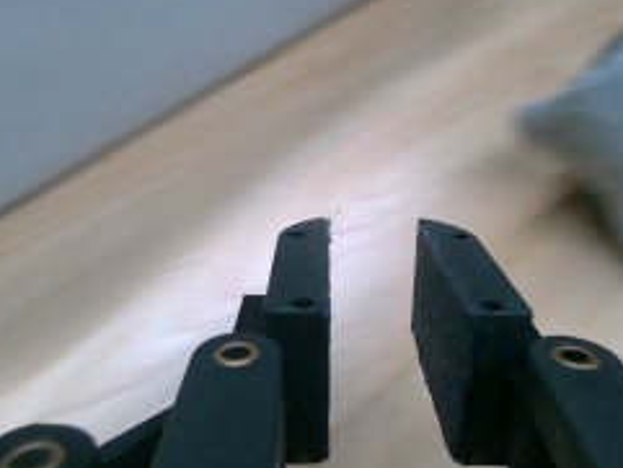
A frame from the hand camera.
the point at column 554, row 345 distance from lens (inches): 2.8
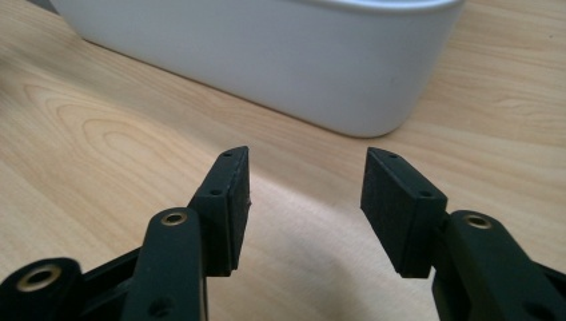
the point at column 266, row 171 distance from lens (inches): 6.2
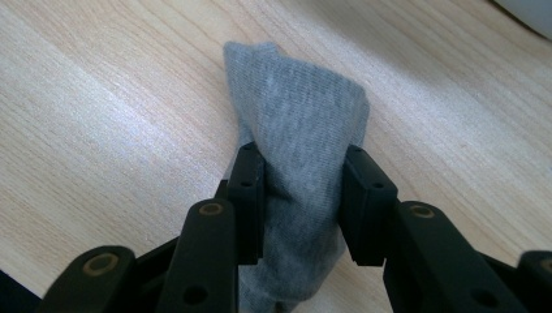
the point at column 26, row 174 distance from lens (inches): 4.6
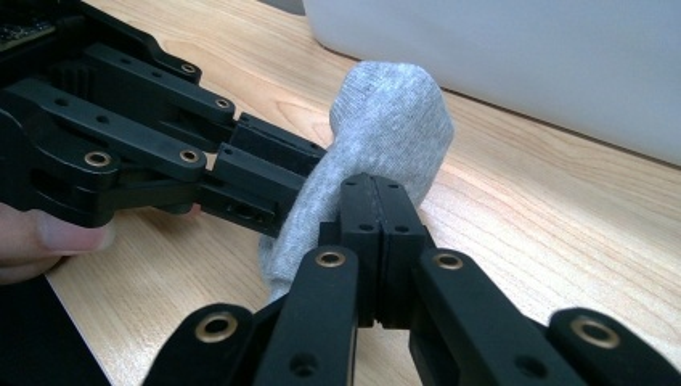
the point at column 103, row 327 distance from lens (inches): 5.3
